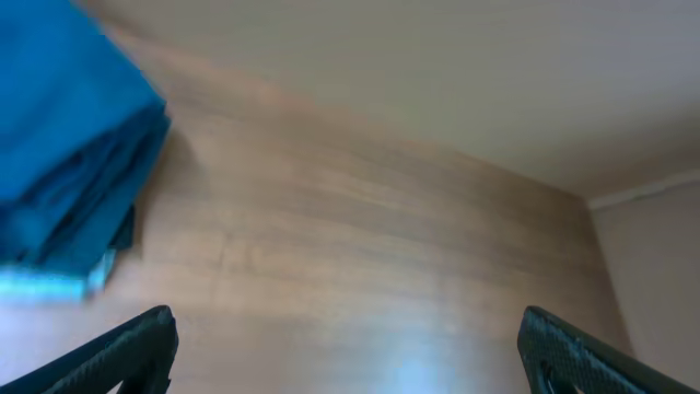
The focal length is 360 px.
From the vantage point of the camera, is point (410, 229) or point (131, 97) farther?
point (410, 229)

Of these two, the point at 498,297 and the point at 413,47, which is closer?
the point at 413,47

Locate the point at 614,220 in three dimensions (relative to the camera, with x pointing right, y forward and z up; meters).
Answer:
(0.691, 0.923, -0.060)

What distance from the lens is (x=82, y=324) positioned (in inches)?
14.62

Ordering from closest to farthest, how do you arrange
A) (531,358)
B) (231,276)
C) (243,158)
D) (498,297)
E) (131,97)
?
(531,358), (131,97), (231,276), (243,158), (498,297)

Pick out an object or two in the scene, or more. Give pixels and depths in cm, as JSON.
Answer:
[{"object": "clothes", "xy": [66, 142], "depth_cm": 30.8}]

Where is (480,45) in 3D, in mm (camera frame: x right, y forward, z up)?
(194, 527, 228)

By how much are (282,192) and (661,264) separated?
87.9cm

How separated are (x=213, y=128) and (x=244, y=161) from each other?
67 mm

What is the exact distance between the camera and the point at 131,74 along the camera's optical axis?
35.7cm

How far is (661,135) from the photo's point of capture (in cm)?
70.0

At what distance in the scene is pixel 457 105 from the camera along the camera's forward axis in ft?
2.145

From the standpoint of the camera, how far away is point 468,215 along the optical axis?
730mm

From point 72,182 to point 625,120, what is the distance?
2.829 ft

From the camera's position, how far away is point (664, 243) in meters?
0.815

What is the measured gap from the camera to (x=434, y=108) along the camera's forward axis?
66.3 centimetres

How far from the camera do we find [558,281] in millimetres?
787

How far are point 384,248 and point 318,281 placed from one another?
135mm
